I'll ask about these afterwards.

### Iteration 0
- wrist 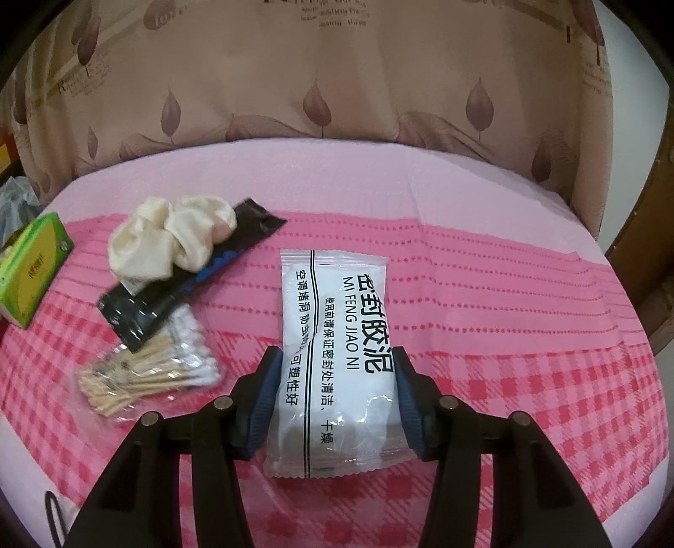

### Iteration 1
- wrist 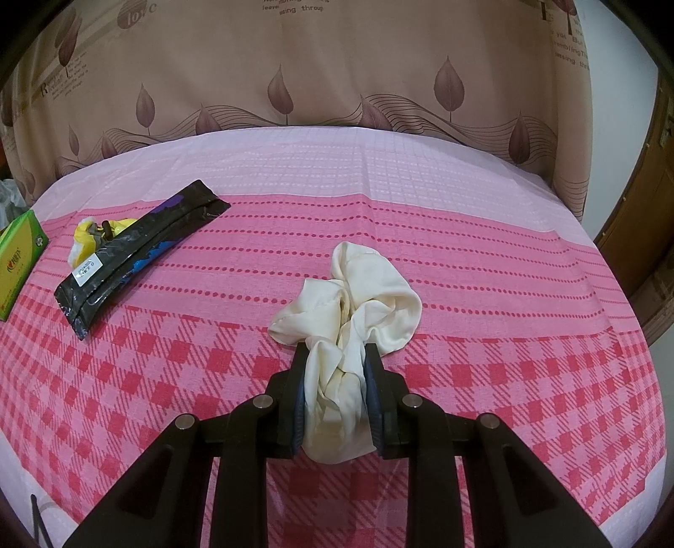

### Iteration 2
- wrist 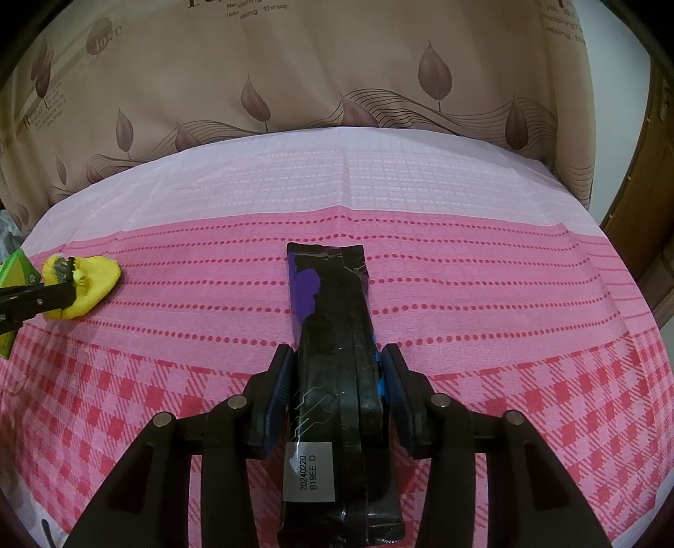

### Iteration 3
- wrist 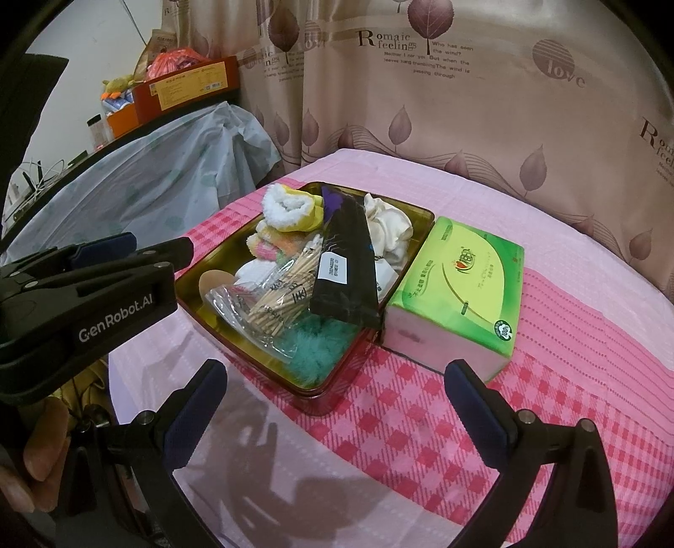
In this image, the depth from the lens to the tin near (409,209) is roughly 28.4 cm.
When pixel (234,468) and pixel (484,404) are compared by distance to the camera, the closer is pixel (484,404).
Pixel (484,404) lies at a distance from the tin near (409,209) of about 25.1 cm.
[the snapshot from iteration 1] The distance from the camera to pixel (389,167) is 26.8 cm.
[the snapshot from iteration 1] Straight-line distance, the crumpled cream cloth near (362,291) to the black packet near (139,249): 15.7 cm.
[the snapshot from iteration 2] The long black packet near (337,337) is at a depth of 11.2 cm.
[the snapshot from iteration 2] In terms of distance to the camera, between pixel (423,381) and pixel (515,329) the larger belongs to pixel (515,329).
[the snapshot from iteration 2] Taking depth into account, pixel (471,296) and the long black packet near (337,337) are 9.1 cm apart.
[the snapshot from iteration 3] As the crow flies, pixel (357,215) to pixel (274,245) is 8.1 cm.
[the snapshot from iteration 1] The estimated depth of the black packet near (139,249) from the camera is 14.5 cm.
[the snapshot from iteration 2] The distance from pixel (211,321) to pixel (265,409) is 8.9 cm.
